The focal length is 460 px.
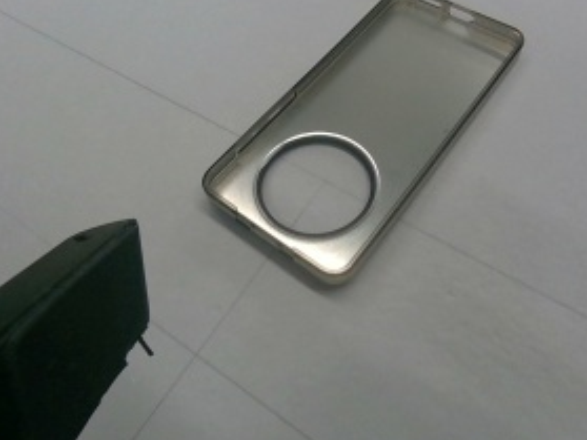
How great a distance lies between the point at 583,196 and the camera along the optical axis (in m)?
0.19

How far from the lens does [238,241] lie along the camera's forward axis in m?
0.21

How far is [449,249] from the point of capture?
0.621 ft

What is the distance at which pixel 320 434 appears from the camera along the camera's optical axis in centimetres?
16.7

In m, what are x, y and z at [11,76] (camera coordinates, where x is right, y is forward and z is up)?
(-0.161, 0.272, 0.082)

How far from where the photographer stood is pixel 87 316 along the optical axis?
73mm

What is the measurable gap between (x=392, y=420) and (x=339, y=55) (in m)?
0.18

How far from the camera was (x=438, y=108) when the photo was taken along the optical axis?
0.22 metres

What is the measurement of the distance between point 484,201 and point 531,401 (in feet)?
0.27

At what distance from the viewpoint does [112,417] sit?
0.594 feet

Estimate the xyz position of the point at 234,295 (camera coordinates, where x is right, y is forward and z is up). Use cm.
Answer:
(-2.4, 19.5, -3.2)

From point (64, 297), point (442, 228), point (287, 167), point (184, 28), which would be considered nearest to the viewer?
point (64, 297)

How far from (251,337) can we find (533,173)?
143 mm

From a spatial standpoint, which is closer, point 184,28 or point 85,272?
point 85,272

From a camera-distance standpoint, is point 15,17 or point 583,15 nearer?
point 583,15

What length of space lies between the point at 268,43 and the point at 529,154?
0.494 feet

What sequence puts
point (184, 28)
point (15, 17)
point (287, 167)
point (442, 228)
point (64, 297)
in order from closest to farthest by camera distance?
1. point (64, 297)
2. point (442, 228)
3. point (287, 167)
4. point (184, 28)
5. point (15, 17)

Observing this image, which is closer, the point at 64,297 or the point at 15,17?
the point at 64,297

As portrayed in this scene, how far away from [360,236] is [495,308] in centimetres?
6.2

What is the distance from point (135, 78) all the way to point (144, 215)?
0.288 ft

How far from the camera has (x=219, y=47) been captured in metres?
0.26

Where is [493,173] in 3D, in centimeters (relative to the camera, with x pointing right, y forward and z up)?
(9.1, 20.2, 2.1)

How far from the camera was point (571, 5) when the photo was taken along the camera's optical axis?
0.788ft
